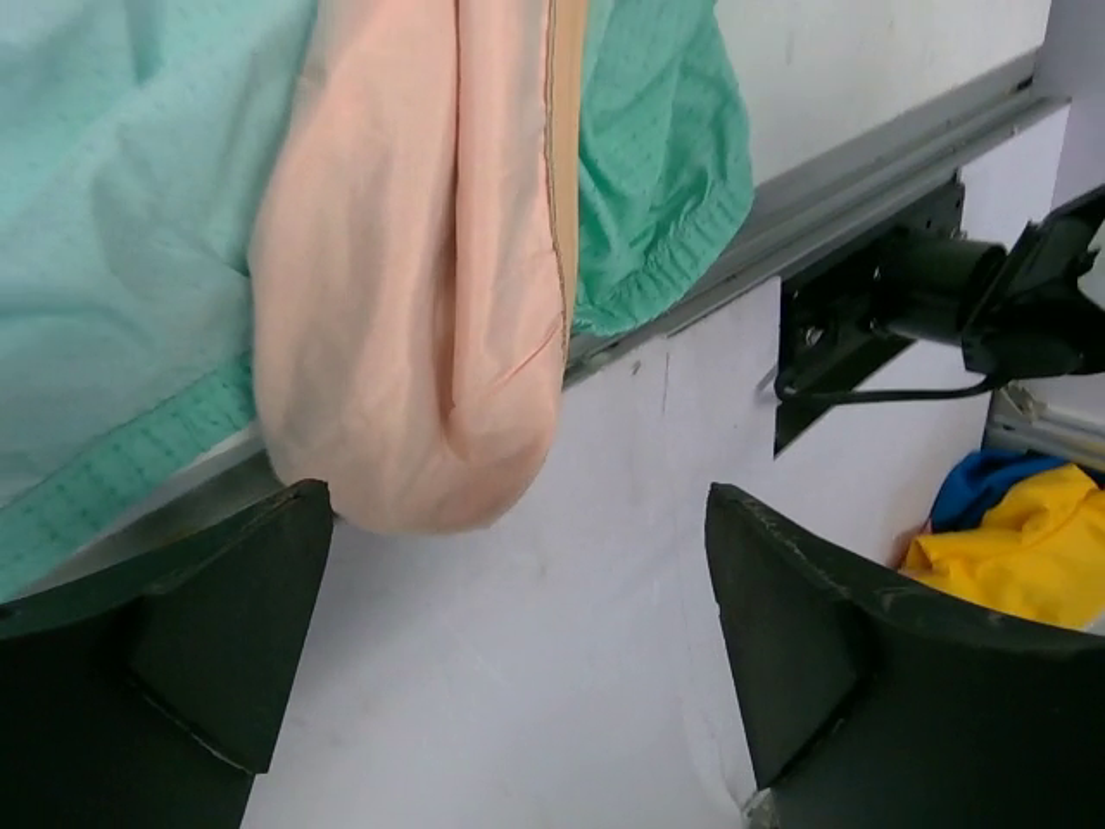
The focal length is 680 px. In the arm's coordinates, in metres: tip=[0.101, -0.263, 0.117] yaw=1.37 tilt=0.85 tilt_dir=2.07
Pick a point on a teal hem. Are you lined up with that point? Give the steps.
Teal hem: at (75, 505)
Going straight down, the gripper lands at: (389, 425)
Offset right in the picture ≈ -0.072 m
Offset up in the picture ≈ -0.020 m
Picture right, in the arm's axes = (cos(yaw), sin(yaw)) = (cos(1.37), sin(1.37)) = (0.199, 0.980)
Picture up, in the arm's axes = (-sin(yaw), cos(yaw)) = (-0.980, 0.199)
Move = offset right * picture right + offset up * picture up = -0.072 * (0.199, 0.980) + (-0.020) * (-0.980, 0.199) = (0.005, -0.075) m
Target = tip + move = (0.101, -0.263) + (0.005, -0.075) = (0.106, -0.338) m
Length of the move = sqrt(0.005^2 + (-0.075)^2) = 0.075 m
Lined up (within 0.02 m)? 0.075 >= 0.02, so no
